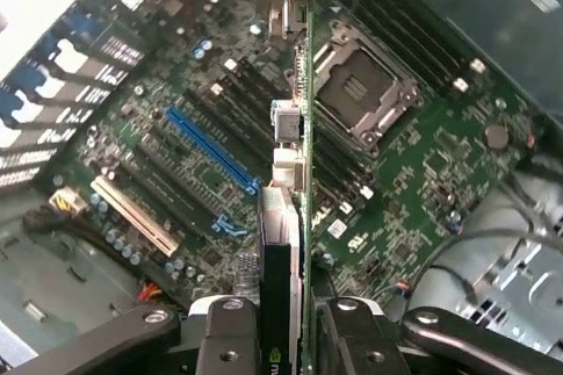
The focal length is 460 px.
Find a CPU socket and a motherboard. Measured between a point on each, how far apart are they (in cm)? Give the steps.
CPU socket: at (366, 89), depth ≈ 37.6 cm
Motherboard: at (419, 124), depth ≈ 37.8 cm
Gap in the image plane ≈ 5.3 cm
Depth gap = 37.8 − 37.6 = 0.2 cm
Distance = √(gap in the image plane² + depth gap²) = √(5.3² + 0.2²) = 5.3 cm
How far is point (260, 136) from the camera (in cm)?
37.5
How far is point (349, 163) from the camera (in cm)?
37.5
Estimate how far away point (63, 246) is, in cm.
33.5
